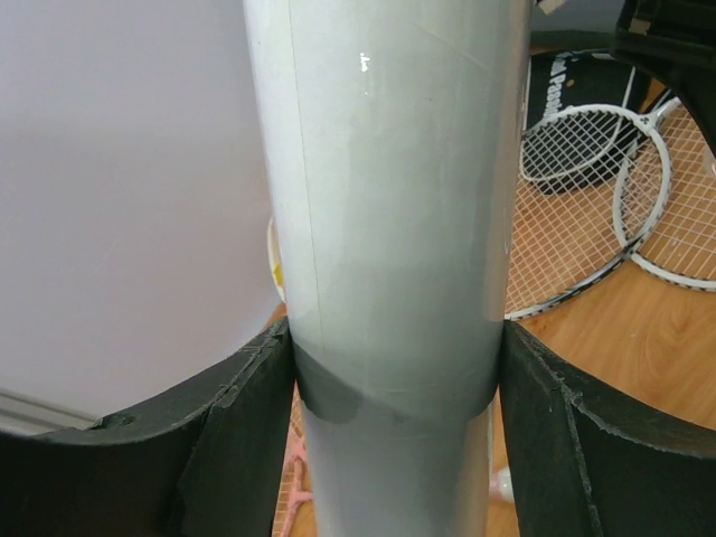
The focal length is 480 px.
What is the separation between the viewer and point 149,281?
28.01 inches

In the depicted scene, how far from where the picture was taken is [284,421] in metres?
0.127

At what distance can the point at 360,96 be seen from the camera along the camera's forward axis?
0.096m

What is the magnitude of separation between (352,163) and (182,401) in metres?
0.055

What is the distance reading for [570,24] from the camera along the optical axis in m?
0.467

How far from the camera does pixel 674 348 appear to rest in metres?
0.308

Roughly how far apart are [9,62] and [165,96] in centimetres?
15.8

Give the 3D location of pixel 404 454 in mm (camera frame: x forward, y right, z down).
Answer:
(123, 12, 48)

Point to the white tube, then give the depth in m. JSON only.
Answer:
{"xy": [396, 224], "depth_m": 0.103}

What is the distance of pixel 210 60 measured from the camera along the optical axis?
0.658 m

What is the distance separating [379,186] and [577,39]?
47.0 cm

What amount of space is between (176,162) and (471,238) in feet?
2.118

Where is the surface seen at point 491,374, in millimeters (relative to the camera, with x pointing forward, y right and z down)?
(128, 36, 29)

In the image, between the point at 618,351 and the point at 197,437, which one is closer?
the point at 197,437

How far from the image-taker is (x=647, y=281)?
0.345 m

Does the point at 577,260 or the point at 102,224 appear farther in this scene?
the point at 102,224

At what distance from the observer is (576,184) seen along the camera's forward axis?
432 millimetres

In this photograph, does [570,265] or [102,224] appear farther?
[102,224]
